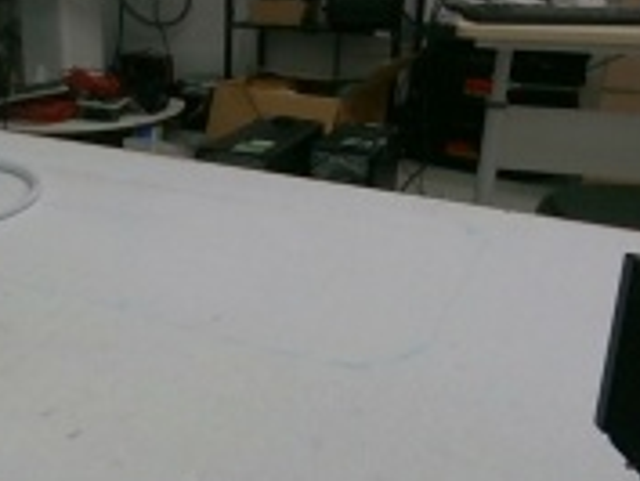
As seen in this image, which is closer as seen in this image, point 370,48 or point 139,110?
point 139,110

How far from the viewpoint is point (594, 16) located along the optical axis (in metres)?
1.470

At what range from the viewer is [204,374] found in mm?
256

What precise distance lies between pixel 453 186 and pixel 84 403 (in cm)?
255.7

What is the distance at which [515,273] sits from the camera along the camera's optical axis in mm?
358

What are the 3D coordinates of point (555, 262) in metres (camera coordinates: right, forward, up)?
(0.103, 0.374, -0.010)

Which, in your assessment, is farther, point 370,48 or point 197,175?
point 370,48

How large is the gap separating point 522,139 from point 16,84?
6.130 feet

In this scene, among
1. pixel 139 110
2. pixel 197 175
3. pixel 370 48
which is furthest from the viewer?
pixel 370 48

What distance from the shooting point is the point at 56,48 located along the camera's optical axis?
280.0cm

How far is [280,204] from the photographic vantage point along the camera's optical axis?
430 mm

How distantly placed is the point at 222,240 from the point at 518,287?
0.133m

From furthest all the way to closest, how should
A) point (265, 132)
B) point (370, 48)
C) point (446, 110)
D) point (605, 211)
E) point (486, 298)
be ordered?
1. point (370, 48)
2. point (446, 110)
3. point (265, 132)
4. point (605, 211)
5. point (486, 298)

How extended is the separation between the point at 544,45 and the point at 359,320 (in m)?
1.206

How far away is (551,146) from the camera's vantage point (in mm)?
1832

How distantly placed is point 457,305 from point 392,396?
0.252 ft

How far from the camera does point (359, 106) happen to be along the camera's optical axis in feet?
8.827

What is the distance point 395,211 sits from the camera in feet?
1.416

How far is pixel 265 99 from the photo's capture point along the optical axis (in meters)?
2.520

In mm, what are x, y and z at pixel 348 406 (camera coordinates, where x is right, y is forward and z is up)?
(8, 246, -52)

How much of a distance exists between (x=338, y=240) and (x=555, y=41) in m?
1.112

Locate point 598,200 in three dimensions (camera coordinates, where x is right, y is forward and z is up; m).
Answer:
(0.403, 1.248, 0.057)

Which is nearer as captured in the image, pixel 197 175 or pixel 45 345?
pixel 45 345
